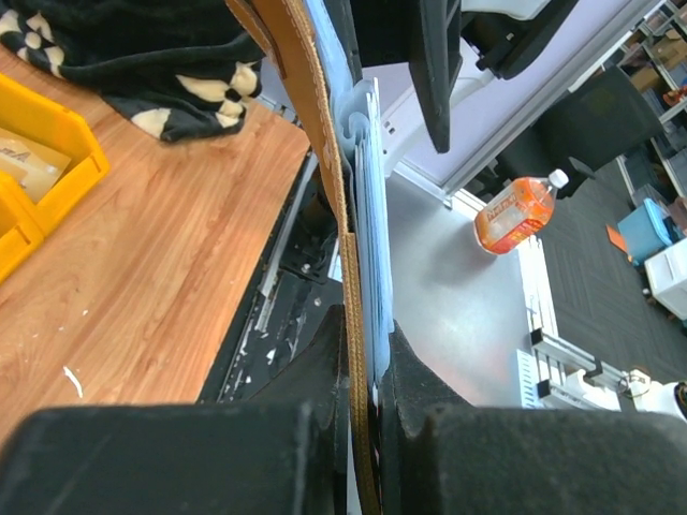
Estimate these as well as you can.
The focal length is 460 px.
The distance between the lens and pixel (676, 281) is 3.18 metres.
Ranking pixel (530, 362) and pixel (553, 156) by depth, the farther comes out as pixel (553, 156).
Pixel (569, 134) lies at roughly 2.49 metres from the camera.
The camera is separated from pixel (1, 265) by 0.43 metres.
